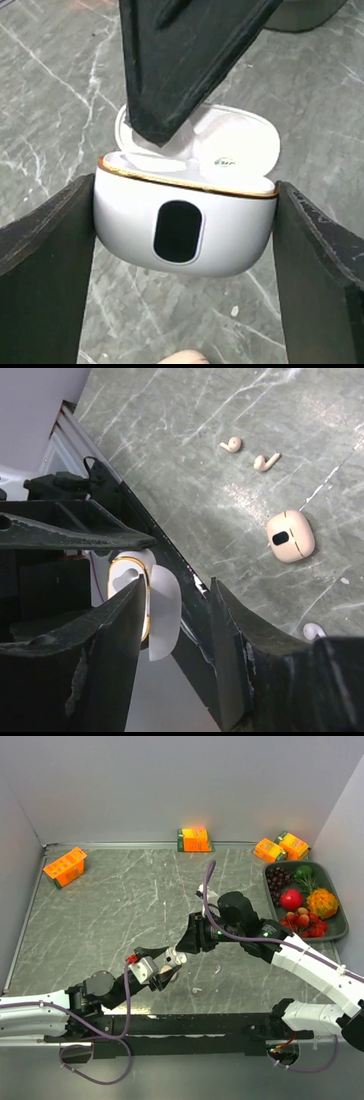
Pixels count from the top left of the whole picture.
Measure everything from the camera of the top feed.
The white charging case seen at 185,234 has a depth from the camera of 13.1 centimeters.
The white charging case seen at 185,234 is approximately 5.2 centimeters in width.
